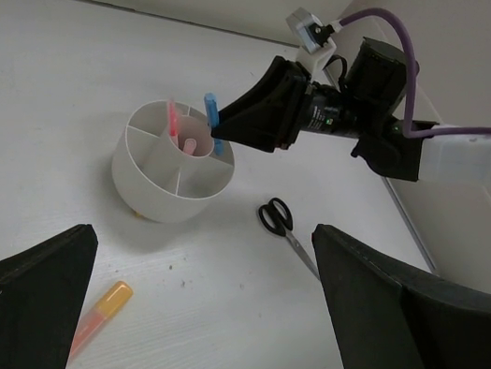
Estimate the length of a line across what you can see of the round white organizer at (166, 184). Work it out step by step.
Actual size ≈ 14.1 cm
Edges: (126, 202), (206, 122)
Apparent size = √((206 − 126)² + (202 − 122)²) = 113 px
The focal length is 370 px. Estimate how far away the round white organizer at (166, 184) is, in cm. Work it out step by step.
Distance from the camera = focal length × actual size / apparent size = 370 × 14.1 / 113 = 46.2 cm
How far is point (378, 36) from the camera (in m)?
0.886
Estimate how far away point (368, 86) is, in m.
0.420
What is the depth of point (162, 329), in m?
0.432
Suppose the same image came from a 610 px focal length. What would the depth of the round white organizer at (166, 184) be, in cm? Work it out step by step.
Distance from the camera = focal length × actual size / apparent size = 610 × 14.1 / 113 = 76.1 cm
